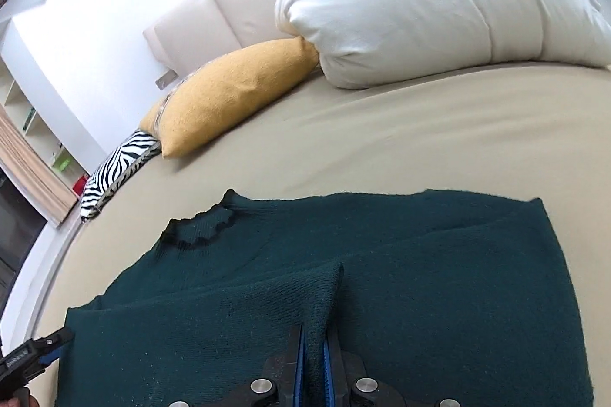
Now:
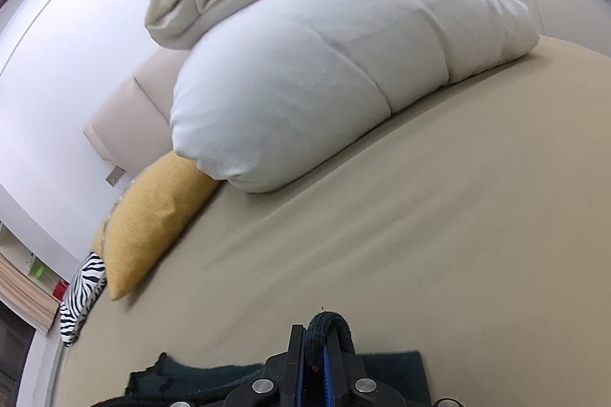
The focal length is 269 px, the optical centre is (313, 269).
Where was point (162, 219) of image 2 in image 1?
[240, 92]
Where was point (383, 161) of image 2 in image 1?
[488, 84]
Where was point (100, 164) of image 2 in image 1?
[153, 66]
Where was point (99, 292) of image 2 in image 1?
[135, 169]
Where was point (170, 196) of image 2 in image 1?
[254, 75]
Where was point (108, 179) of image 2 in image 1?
[158, 82]
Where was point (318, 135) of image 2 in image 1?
[432, 49]
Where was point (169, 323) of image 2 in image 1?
[240, 170]
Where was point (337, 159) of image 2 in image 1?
[443, 73]
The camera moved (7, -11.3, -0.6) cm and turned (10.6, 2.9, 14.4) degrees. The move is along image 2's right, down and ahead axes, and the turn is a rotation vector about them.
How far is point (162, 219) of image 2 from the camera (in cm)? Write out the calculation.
Same point in image 1: (240, 92)
Lens distortion: too large to triangulate
Estimated depth ≈ 47.2 cm
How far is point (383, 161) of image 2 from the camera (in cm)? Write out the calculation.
Same point in image 1: (488, 84)
Lens distortion: too large to triangulate
Estimated depth ≈ 28.2 cm
